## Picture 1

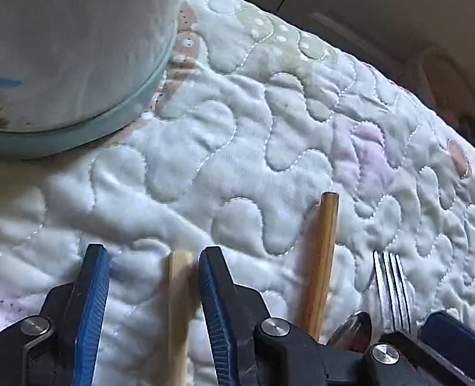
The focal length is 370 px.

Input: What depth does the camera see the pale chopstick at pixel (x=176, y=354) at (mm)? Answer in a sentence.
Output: The depth is 121 mm.
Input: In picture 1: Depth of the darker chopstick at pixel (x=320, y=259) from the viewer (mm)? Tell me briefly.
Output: Somewhere near 147 mm.
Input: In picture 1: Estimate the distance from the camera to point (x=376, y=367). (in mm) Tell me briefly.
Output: Somewhere near 73 mm.
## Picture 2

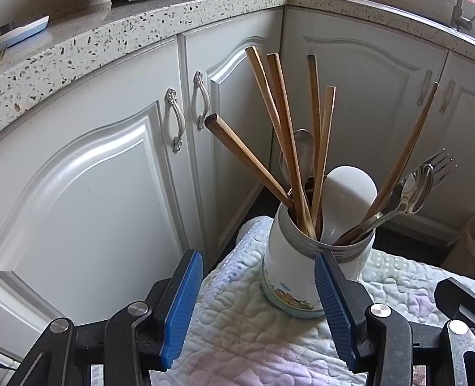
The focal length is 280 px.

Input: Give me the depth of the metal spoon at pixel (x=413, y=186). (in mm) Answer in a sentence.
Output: That's 169 mm.
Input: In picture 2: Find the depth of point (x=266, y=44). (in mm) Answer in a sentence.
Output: It's 621 mm away.
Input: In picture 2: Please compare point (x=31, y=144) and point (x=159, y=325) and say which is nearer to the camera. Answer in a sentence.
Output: Pretty sure it's point (x=159, y=325).
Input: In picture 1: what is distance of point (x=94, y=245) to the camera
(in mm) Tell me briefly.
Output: Looks like 115 mm.
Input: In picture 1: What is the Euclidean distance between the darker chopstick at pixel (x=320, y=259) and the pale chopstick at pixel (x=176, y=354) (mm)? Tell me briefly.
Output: Around 67 mm, point to point.
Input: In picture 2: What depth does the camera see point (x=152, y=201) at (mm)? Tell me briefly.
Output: Somewhere near 430 mm.
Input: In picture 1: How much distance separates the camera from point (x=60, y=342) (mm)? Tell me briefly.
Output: Somewhere near 72 mm.
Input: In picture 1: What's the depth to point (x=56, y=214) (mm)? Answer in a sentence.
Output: I'd estimate 117 mm.
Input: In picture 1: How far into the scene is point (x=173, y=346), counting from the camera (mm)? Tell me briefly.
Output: Approximately 121 mm.
